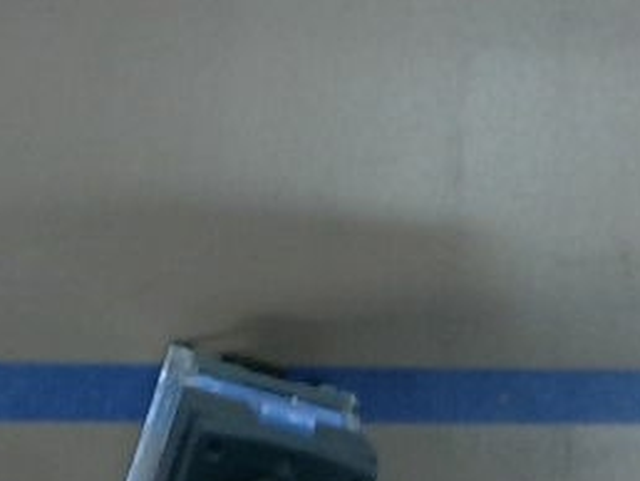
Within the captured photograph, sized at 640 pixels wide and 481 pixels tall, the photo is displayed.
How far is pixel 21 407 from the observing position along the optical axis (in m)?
0.190

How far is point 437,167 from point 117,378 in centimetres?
6.4

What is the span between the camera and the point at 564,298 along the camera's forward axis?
20.6cm

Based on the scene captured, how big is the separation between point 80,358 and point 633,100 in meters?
0.105

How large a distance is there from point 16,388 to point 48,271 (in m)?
0.020

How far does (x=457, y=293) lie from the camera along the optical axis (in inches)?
7.96

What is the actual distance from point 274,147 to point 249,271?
2.1 centimetres

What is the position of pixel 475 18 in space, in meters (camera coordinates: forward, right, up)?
(0.195, 0.026, 0.038)

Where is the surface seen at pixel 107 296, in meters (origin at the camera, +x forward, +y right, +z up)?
(0.190, -0.035, -0.009)

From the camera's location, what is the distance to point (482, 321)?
0.669 feet

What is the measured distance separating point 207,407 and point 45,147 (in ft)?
0.164

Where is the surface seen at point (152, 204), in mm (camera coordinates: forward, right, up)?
(189, -28, 6)

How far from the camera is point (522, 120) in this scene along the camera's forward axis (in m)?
0.200

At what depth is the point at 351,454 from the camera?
169mm

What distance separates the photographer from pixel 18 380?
18.9cm

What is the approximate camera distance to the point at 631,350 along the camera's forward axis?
0.690ft

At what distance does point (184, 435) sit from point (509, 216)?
0.071 meters

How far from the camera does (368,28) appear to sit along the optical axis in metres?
0.192
